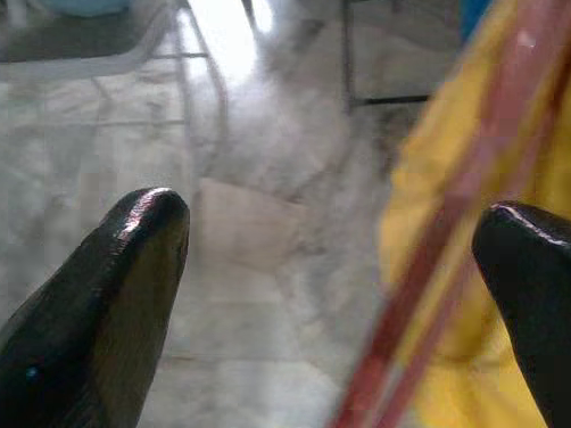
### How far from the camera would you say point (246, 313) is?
38.5in.

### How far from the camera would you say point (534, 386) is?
3.2in.

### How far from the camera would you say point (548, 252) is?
3.0in.

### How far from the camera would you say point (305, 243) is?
42.0in.

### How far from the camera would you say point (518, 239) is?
3.3in.

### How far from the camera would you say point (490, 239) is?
3.7in.

